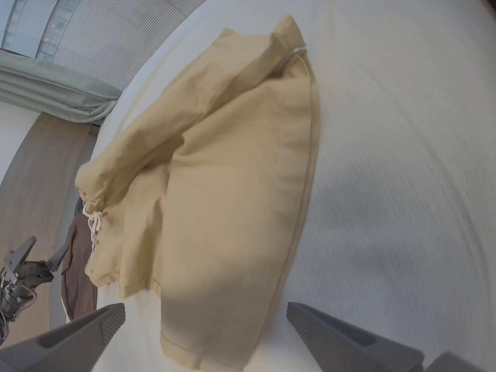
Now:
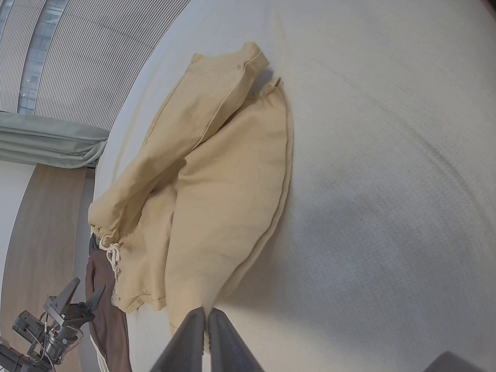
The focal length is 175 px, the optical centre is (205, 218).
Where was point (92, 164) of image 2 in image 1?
[98, 122]
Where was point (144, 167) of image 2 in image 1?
[134, 140]
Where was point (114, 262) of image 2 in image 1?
[93, 231]
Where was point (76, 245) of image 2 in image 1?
[65, 202]
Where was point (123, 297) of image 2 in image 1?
[95, 272]
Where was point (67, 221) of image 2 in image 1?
[61, 176]
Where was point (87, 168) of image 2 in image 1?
[92, 125]
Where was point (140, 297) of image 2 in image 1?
[112, 274]
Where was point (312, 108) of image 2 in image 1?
[347, 120]
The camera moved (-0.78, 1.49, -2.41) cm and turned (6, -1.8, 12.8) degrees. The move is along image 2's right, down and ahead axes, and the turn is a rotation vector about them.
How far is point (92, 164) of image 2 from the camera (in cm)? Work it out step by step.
Match in image 1: (98, 122)
Lens distortion: too large to triangulate
Depth by eye ~ 113.1 cm
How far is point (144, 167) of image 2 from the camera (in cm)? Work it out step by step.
Match in image 1: (134, 140)
Lens distortion: too large to triangulate
Depth by eye ~ 18.7 cm
